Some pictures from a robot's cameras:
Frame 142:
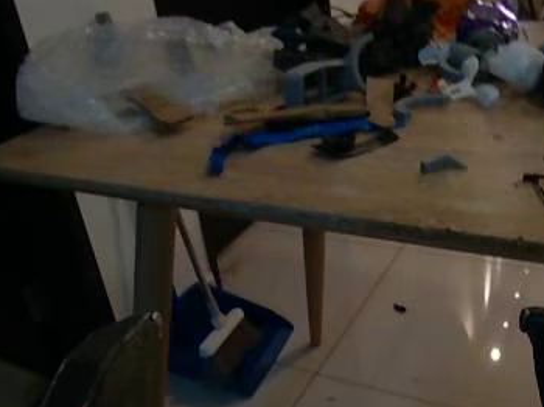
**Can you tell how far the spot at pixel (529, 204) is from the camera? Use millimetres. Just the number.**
428

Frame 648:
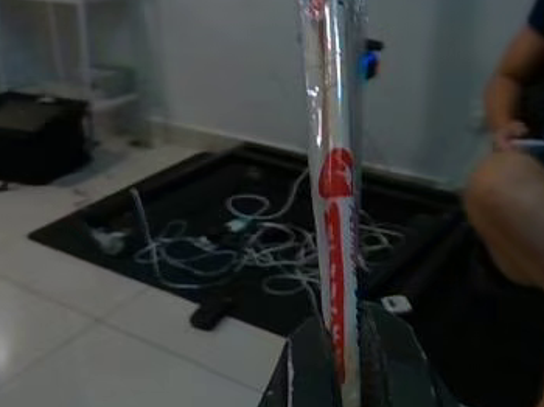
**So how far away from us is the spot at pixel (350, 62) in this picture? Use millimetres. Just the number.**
123

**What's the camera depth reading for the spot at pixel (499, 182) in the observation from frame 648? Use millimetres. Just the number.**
767

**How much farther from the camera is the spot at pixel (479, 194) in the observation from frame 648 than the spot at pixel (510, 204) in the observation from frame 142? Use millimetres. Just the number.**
352

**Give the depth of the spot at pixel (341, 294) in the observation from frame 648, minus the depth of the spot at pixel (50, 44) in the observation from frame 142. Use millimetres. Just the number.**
-595

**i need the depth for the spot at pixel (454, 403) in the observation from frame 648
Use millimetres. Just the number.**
80

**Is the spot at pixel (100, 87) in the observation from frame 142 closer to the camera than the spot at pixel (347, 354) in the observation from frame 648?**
nope

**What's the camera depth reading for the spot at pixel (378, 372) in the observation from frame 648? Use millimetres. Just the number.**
85

